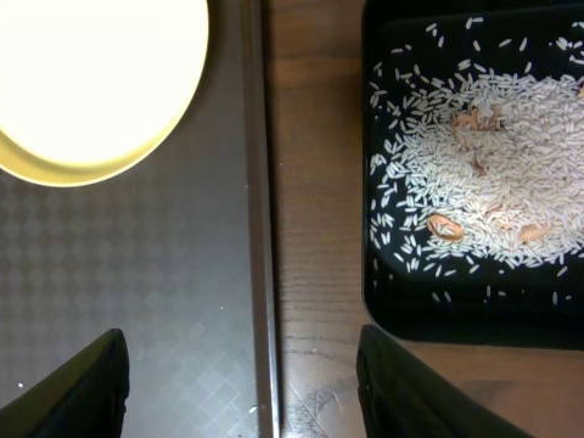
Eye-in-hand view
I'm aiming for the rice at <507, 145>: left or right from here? Right.
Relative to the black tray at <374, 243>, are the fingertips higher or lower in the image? The fingertips are lower in the image.
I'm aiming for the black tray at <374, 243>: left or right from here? Right.
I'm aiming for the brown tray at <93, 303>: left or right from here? Left.
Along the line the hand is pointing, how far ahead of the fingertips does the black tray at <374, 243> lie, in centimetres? I'd say 13.5cm.
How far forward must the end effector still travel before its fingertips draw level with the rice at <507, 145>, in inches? The rice at <507, 145> is 5.5in ahead.
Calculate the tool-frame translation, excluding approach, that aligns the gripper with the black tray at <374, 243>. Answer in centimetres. The gripper should go 8.2cm to the right and 4.0cm down.
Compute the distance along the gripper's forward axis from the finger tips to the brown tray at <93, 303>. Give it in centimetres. I'd say 14.8cm.
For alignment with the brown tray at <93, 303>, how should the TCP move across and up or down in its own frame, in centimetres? Aligning the claw with the brown tray at <93, 303> in the gripper's own frame takes 9.8cm to the left and 9.4cm down.
